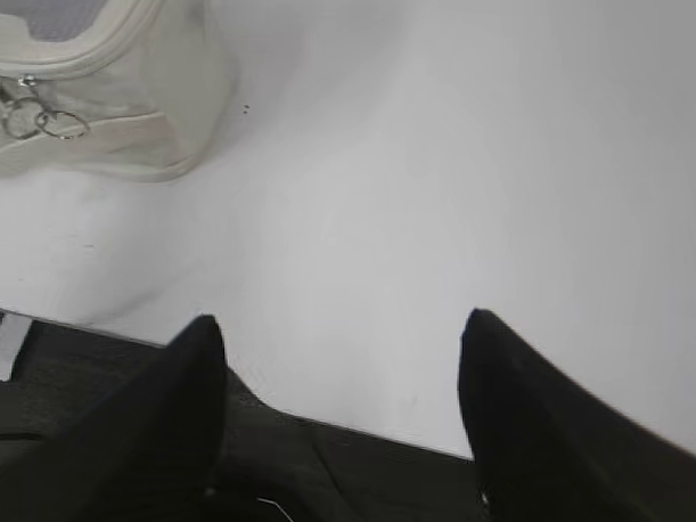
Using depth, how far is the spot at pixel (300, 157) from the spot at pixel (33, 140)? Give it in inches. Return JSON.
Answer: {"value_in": 7.1}
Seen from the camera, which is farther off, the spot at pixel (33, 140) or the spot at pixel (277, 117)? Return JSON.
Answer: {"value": "spot at pixel (277, 117)"}
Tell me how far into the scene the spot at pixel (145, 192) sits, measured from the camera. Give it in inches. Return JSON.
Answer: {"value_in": 17.0}
